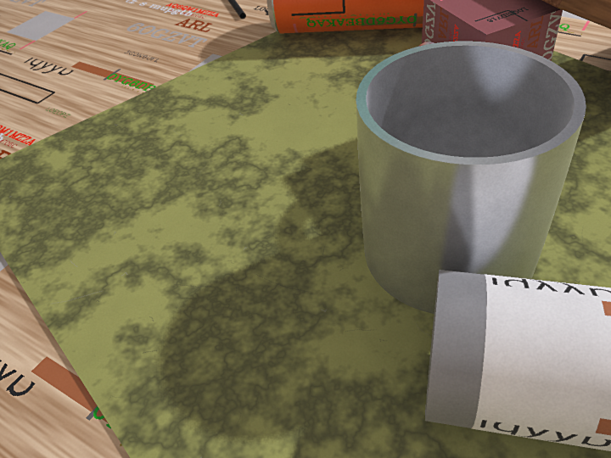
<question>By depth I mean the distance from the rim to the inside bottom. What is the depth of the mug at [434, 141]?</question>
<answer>about 7.3 centimeters</answer>
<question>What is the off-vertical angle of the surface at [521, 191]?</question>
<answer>about 1°</answer>
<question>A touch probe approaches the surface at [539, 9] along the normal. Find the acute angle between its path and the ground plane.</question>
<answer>about 90°</answer>
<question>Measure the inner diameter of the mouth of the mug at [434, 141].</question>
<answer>about 7.2 centimeters</answer>
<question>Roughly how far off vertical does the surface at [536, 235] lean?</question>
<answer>about 1°</answer>
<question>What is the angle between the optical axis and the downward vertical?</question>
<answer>about 45°</answer>
